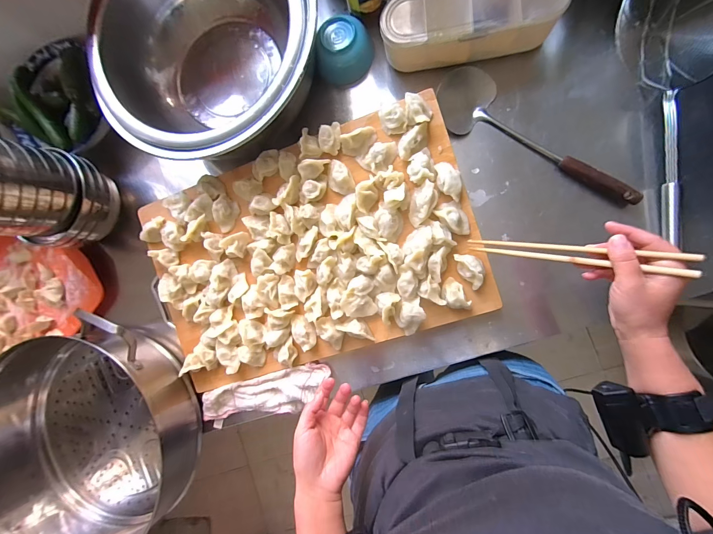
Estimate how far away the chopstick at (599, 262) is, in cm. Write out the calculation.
Edge pixels: (468, 244), (696, 270)
Actual span ≈ 28.1 cm
Span in pixels = √((696 − 468)² + (270 − 244)²) = 229 px
Focal length ≈ 310 px
Distance = focal length × actual span ÷ span in pixels = 310 × 28.1 ÷ 229 = 38.0 cm
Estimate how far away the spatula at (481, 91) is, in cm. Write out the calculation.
Edge pixels: (450, 71), (624, 205)
Actual span ≈ 34.7 cm
Span in pixels = √((624 − 450)² + (205 − 71)²) = 220 px
Distance = focal length × actual span ÷ span in pixels = 310 × 34.7 ÷ 220 = 48.9 cm
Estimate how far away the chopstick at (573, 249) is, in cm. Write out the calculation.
Edge pixels: (467, 241), (706, 258)
Actual span ≈ 29.3 cm
Span in pixels = √((706 − 467)² + (258 − 241)²) = 240 px
Distance = focal length × actual span ÷ span in pixels = 310 × 29.3 ÷ 240 = 37.8 cm
